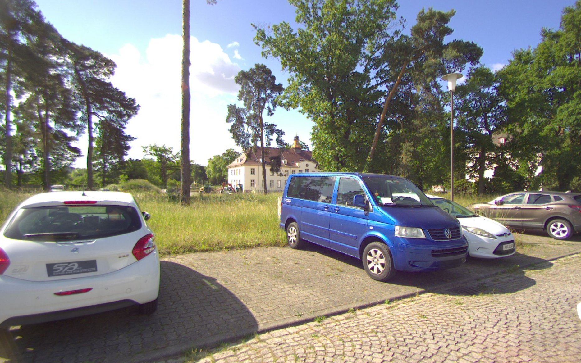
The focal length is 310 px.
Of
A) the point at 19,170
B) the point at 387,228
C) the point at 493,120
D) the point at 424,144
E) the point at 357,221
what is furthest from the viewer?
the point at 19,170

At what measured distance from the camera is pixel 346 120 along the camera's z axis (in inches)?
1498

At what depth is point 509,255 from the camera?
736 cm

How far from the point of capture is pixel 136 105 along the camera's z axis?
136 ft

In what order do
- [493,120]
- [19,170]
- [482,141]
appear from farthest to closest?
1. [19,170]
2. [493,120]
3. [482,141]

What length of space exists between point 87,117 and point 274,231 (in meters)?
39.5

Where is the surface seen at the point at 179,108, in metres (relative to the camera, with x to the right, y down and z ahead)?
(-5.79, -3.65, 16.05)

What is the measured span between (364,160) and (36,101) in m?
41.4

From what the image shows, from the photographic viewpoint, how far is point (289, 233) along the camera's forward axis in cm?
811

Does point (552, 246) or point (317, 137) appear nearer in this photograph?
point (552, 246)

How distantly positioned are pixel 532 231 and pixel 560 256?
470 cm

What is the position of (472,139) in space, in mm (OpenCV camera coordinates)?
(23406, -5140, 38912)

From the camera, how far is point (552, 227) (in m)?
10.3

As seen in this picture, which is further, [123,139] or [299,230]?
[123,139]

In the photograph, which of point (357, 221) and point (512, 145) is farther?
point (512, 145)

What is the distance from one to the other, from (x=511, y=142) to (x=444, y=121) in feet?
35.5

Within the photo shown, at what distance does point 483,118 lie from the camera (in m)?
39.5

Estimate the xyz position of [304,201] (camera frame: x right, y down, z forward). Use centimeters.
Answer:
(34, 48, 749)

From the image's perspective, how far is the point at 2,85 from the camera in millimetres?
33387

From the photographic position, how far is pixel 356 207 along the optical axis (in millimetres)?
5926

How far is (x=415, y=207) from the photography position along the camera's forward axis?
5526mm

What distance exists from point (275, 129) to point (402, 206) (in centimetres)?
4633

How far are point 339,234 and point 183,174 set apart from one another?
467 inches
